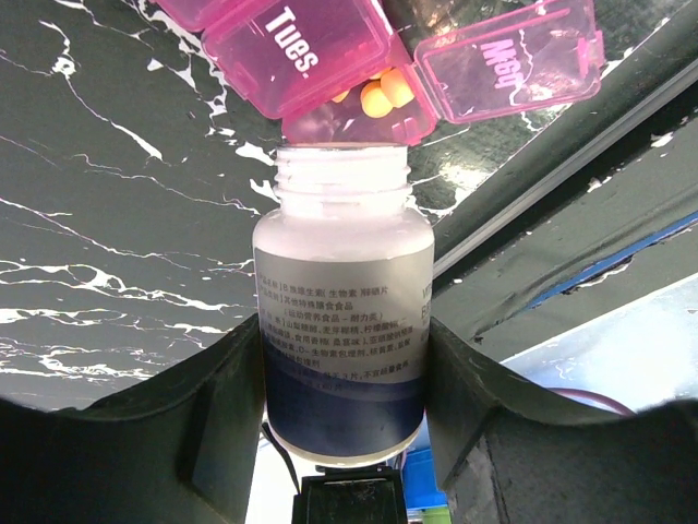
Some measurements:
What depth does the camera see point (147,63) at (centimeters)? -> Somewhere near 12 centimeters.
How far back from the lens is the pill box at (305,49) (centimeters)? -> The pill box at (305,49) sits about 10 centimeters away.
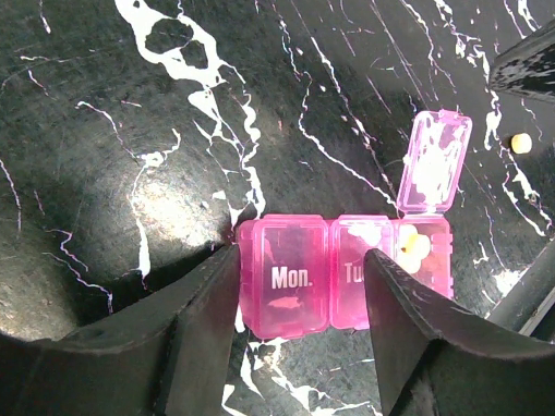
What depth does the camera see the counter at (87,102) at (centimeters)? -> Somewhere near 14 centimeters.
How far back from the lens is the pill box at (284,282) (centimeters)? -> The pill box at (284,282) sits about 14 centimeters away.
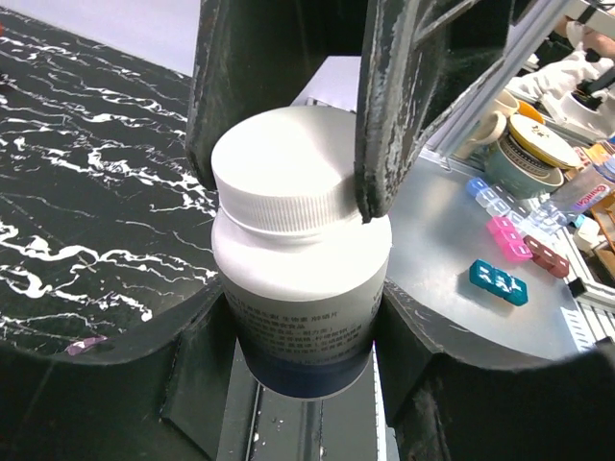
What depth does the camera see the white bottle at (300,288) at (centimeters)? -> Somewhere near 9 centimeters.
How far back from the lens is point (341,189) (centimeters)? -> Point (341,189) sits about 8 centimeters away.
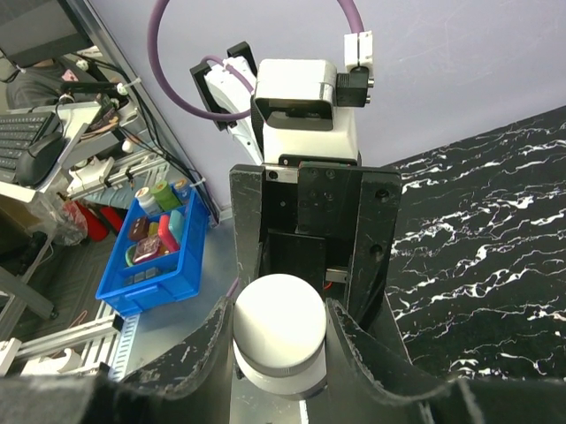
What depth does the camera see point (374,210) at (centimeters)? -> Somewhere near 20 centimeters.
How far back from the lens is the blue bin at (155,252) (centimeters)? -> The blue bin at (155,252) sits about 71 centimeters away.
